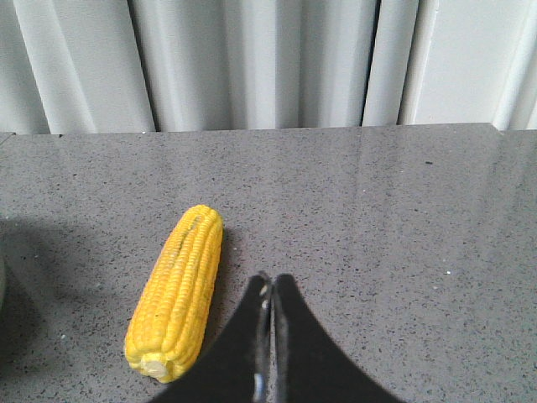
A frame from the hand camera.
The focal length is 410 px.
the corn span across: 4.6 centimeters
